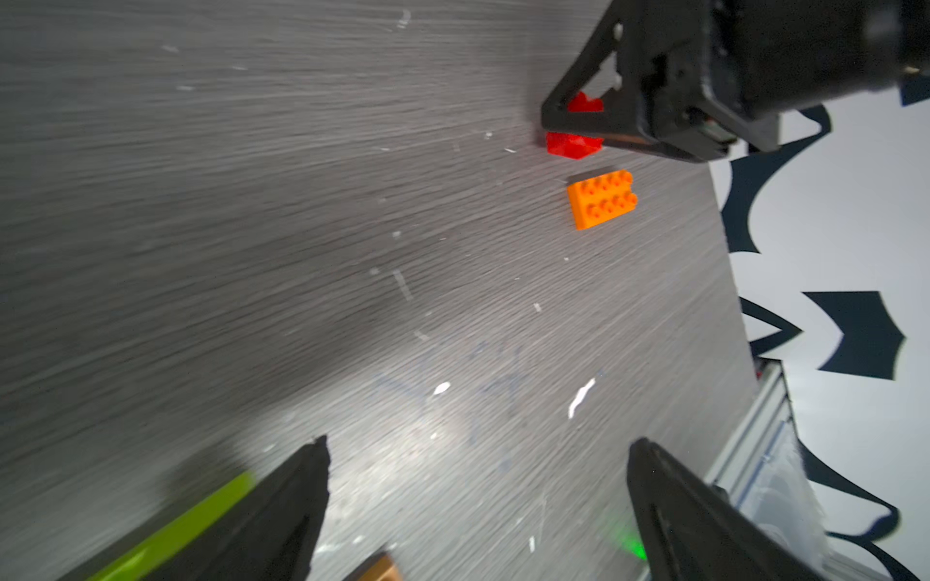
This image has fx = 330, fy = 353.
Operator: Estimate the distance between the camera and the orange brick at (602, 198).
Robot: 24.2 cm
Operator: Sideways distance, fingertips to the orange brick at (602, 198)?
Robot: 9.7 cm right
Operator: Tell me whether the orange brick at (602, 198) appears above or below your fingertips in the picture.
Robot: Above
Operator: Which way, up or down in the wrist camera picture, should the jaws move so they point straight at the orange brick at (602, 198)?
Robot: Up
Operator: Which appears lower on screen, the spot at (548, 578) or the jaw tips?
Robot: The spot at (548, 578)
